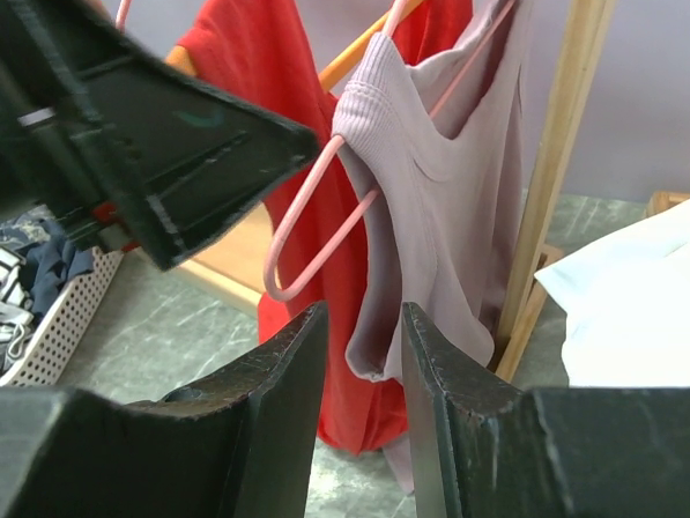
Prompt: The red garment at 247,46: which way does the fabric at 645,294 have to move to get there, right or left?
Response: Left.

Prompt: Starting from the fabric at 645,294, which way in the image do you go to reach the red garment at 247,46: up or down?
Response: Up.

